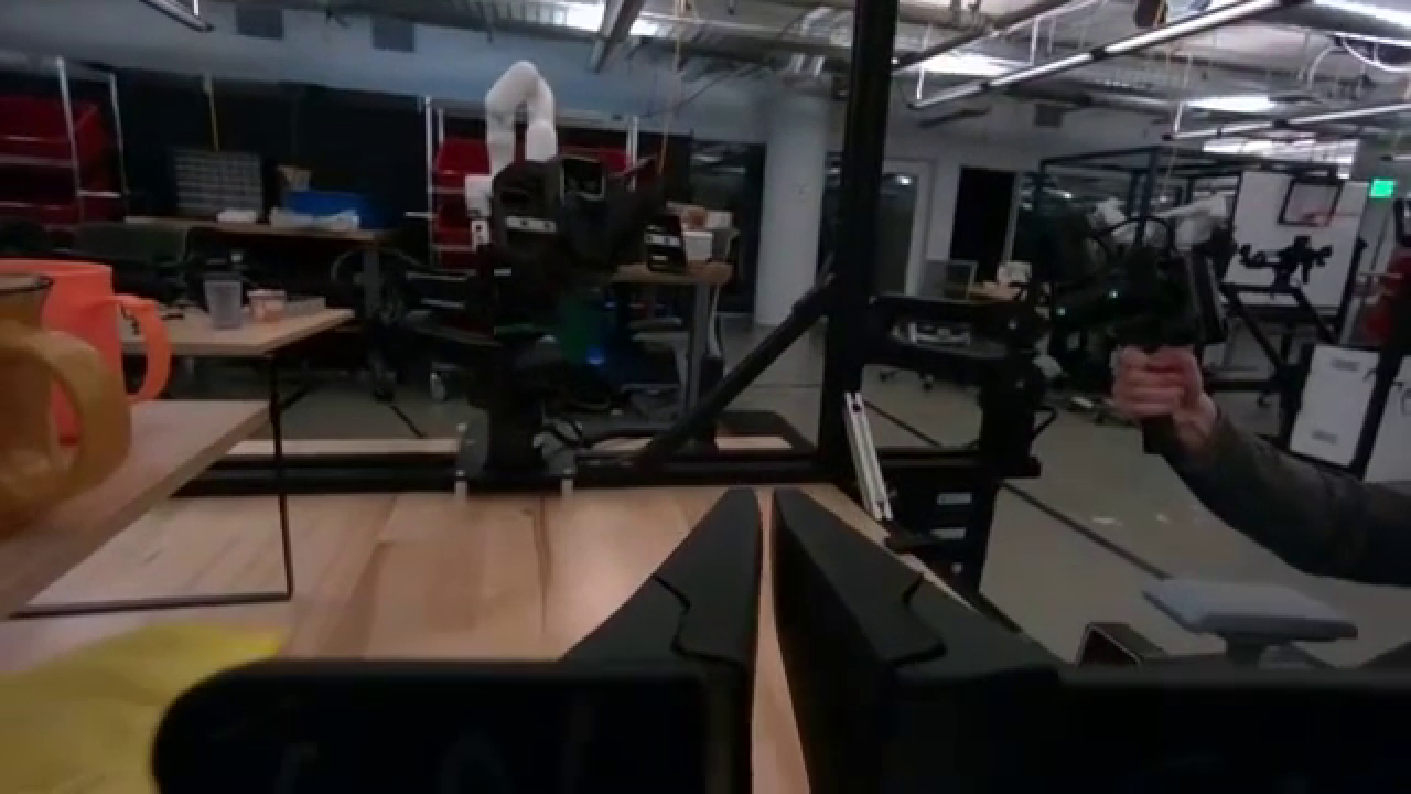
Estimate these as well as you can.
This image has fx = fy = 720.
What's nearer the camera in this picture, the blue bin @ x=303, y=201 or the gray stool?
gray stool
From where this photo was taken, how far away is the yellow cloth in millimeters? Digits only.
373
